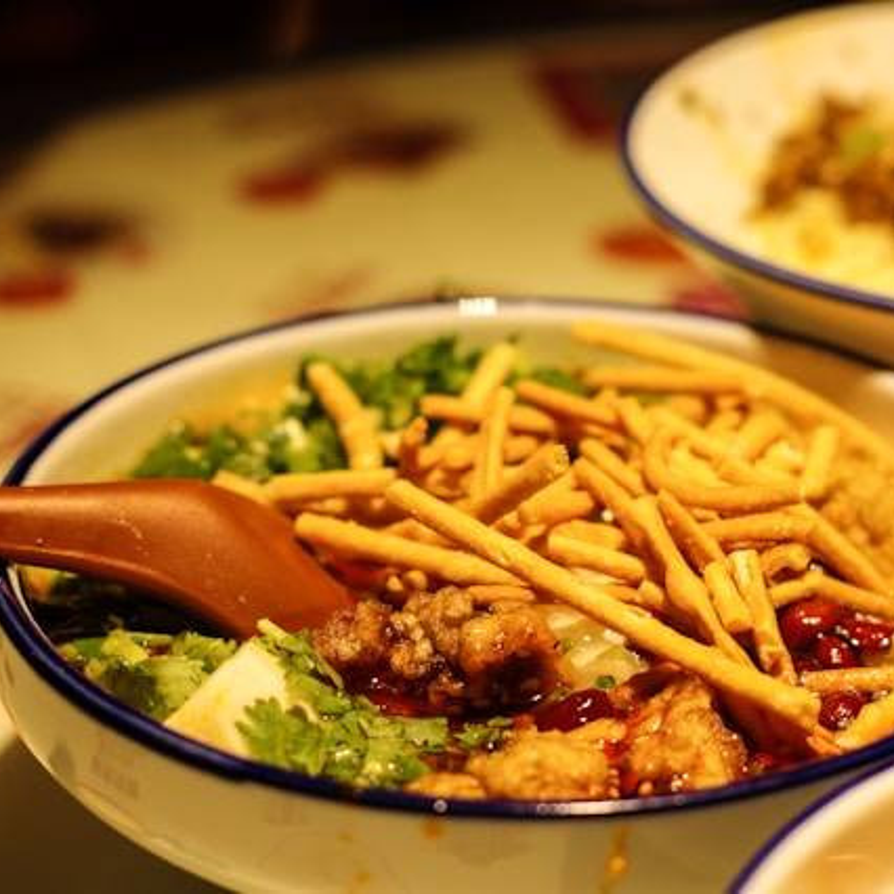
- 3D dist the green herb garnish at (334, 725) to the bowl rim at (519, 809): 45 mm.
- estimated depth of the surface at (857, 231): 571 mm.
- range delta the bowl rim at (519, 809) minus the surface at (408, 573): -70 mm.
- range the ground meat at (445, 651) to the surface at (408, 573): 26 mm.
